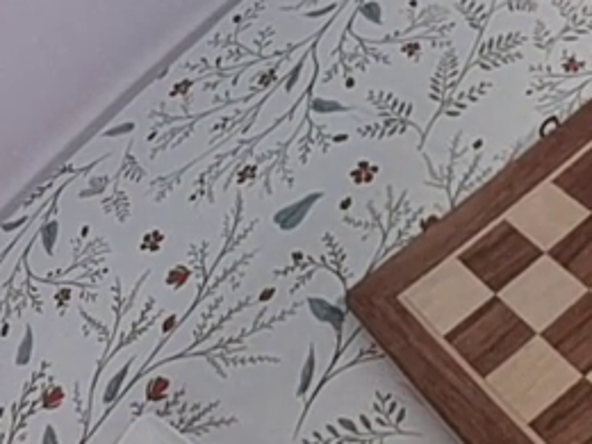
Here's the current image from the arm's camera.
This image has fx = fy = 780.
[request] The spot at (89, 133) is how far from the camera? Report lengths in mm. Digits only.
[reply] 604
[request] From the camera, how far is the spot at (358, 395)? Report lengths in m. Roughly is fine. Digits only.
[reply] 0.37
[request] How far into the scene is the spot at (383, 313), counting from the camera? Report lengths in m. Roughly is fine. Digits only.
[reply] 0.36
